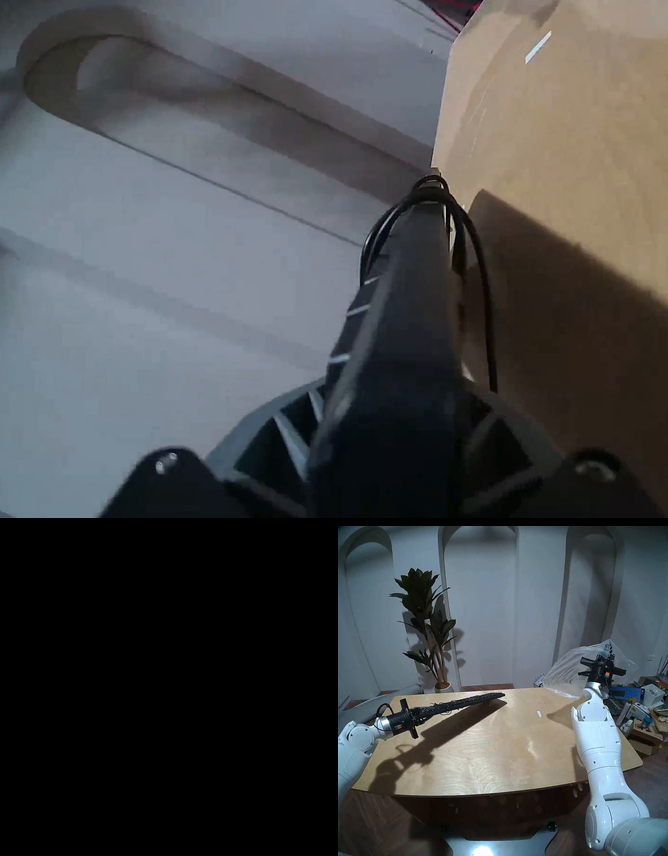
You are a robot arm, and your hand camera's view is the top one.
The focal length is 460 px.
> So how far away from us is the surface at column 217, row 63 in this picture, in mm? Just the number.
2303
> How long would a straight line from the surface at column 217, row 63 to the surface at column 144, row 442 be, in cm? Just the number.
177.3
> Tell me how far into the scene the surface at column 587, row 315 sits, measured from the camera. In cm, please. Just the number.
25.7
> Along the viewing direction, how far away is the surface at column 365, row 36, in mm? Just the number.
2688
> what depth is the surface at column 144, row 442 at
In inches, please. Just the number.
59.7
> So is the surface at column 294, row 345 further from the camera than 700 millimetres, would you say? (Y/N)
Y
